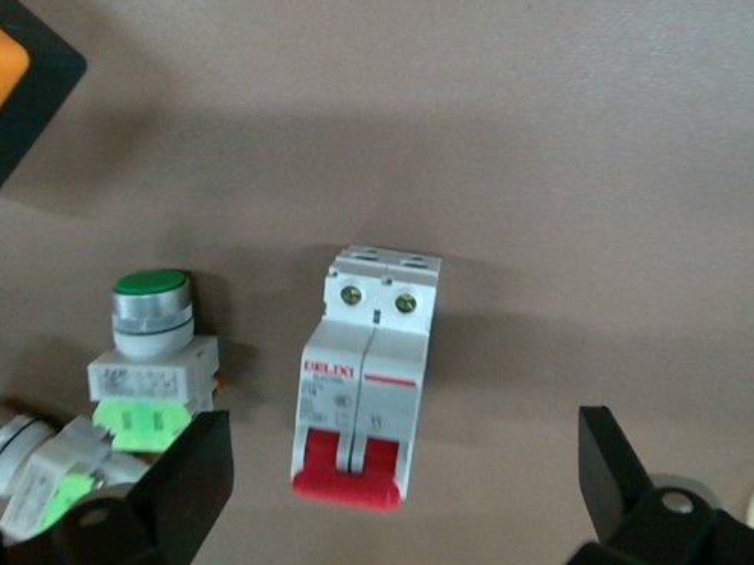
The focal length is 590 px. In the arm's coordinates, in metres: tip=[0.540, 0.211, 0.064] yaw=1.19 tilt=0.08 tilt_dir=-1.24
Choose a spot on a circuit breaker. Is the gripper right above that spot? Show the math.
Circuit breaker: at (363, 393)
Spot straight below the gripper: (409, 400)
Offset right in the picture ≈ -0.014 m
Offset up in the picture ≈ 0.002 m
Picture right, in the arm's axes = (cos(yaw), sin(yaw)) = (cos(1.19), sin(1.19)) = (0.372, 0.928)
Picture up, in the arm's axes = (-sin(yaw), cos(yaw)) = (-0.928, 0.372)
Move = offset right * picture right + offset up * picture up = -0.014 * (0.372, 0.928) + 0.002 * (-0.928, 0.372) = (-0.007, -0.012) m
New position = tip + move = (0.540, 0.211) + (-0.007, -0.012) = (0.533, 0.199) m
Length of the move = sqrt((-0.007)^2 + (-0.012)^2) = 0.014 m
Lined up (within 0.02 m)? 0.014 < 0.02, so yes
